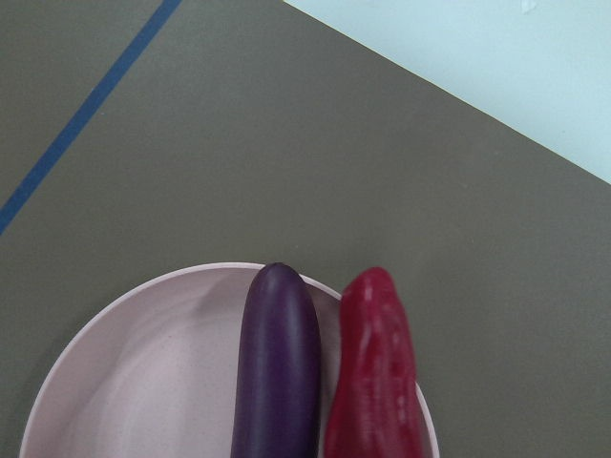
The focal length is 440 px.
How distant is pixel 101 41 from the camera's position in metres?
0.28

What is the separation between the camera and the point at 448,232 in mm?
251

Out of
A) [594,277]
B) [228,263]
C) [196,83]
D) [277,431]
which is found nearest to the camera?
[277,431]

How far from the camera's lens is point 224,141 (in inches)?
10.54

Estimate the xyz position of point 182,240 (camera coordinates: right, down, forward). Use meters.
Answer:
(-0.071, 0.006, 0.258)

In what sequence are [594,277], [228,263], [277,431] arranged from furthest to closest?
[594,277] > [228,263] > [277,431]

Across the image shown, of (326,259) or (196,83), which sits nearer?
(326,259)

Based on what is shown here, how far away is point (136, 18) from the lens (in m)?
0.29

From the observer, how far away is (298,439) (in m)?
0.20

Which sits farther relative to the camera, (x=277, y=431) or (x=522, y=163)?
(x=522, y=163)

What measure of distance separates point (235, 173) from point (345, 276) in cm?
8.9

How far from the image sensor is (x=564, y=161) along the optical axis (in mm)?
255

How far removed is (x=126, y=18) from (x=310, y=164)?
157 millimetres

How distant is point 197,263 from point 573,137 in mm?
246

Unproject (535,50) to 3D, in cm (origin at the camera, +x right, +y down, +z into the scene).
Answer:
(15.8, -12.4, 30.3)

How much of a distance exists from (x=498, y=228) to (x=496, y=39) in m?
0.14

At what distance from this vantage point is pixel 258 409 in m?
0.20

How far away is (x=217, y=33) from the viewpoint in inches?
11.05

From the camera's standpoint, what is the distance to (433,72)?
0.30 m

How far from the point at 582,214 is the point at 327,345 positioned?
16.1cm

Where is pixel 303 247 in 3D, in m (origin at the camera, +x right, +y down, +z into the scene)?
(-0.001, 0.010, 0.254)

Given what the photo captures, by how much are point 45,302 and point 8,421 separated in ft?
0.22

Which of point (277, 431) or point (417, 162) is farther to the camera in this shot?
point (417, 162)
